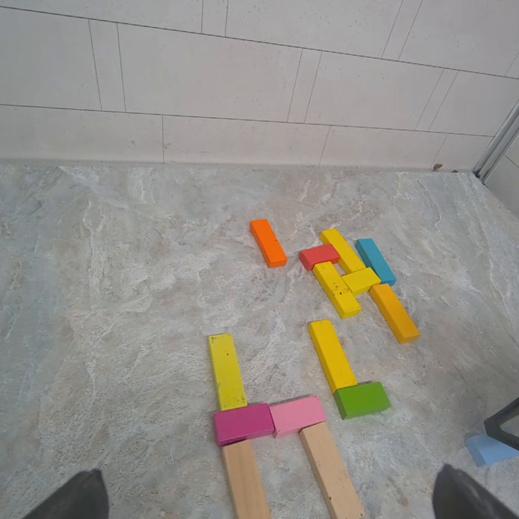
The left/right displacement of the wood bars relative to the tool tip is 2.1 cm to the left.
Depth-wise, along the approach, the wood bars lies in front of the fingers by 14.4 cm.
